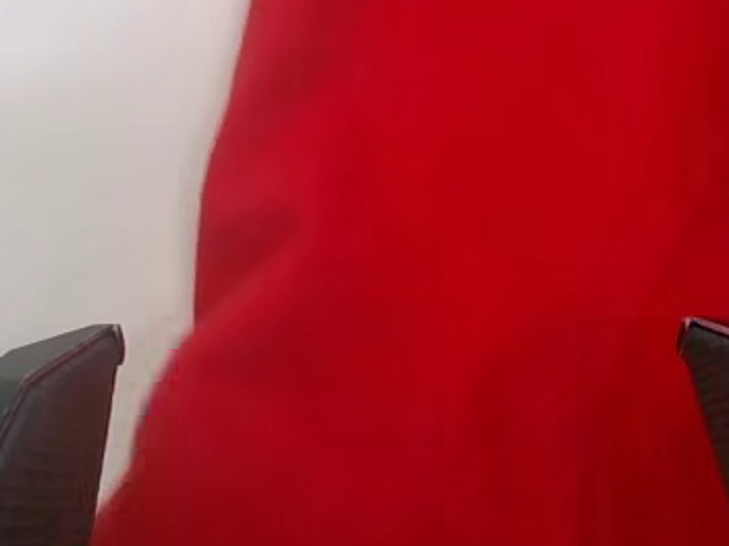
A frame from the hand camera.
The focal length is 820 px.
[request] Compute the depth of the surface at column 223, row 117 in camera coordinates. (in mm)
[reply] Approximately 141 millimeters.
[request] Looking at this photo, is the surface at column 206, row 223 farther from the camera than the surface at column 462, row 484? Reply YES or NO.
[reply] YES.
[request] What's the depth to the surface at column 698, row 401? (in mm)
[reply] Approximately 99 millimeters.
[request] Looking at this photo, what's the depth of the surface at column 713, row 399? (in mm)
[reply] Approximately 96 millimeters.
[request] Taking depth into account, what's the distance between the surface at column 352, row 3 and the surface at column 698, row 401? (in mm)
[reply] Approximately 80 millimeters.
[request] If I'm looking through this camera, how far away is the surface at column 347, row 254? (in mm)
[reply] Approximately 110 millimeters.
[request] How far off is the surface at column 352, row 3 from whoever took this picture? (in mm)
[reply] Approximately 134 millimeters.
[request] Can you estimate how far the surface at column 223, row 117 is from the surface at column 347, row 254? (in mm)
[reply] Approximately 46 millimeters.
